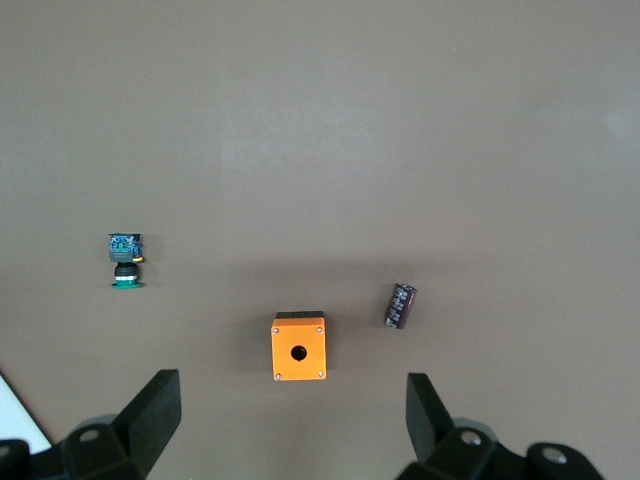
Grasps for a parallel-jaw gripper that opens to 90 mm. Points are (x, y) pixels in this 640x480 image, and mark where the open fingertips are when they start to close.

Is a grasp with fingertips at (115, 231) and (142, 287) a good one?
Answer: Yes

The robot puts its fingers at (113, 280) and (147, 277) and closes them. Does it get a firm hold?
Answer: Yes

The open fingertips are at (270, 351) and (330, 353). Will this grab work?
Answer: Yes

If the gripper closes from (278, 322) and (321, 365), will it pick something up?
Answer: No

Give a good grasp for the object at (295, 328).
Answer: [[268, 344], [331, 343]]

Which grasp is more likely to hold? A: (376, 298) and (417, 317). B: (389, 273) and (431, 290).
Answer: A

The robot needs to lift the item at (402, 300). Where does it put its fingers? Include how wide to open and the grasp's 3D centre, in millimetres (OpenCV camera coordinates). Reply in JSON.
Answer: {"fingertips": [[383, 299], [413, 308]], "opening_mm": 47, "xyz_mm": [113, 92, 572]}

